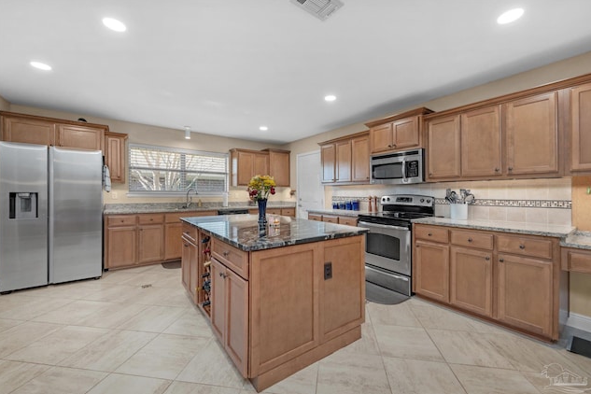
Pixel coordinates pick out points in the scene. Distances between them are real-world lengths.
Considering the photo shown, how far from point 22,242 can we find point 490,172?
220 inches

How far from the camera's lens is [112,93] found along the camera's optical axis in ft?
11.0

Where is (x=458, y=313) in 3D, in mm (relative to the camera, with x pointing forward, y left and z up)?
(2701, -1709, -1214)

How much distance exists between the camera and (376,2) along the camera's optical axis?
1775 mm

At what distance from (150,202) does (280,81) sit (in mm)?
3503

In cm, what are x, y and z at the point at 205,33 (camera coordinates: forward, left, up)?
(211, 74, 135)

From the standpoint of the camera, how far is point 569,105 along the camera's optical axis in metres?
2.23

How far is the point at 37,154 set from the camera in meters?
3.30

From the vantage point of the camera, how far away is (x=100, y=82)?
9.93 feet

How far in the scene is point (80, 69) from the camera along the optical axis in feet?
8.92

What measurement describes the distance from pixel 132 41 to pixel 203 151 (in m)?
3.33

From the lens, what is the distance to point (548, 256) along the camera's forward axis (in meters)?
2.12

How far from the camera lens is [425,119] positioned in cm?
329

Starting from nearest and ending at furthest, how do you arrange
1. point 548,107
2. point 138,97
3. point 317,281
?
point 317,281 → point 548,107 → point 138,97

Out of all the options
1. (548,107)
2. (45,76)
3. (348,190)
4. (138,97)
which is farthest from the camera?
(348,190)

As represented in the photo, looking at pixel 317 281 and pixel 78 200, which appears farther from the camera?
pixel 78 200

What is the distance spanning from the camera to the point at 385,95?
11.3ft

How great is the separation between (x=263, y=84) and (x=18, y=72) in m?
2.65

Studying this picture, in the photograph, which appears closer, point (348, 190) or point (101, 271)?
point (101, 271)

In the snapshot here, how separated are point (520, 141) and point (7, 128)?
6139 millimetres

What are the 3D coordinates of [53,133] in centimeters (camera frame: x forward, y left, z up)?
(369, 347, 92)

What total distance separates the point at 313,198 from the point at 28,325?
4.54 m

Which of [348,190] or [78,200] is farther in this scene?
[348,190]
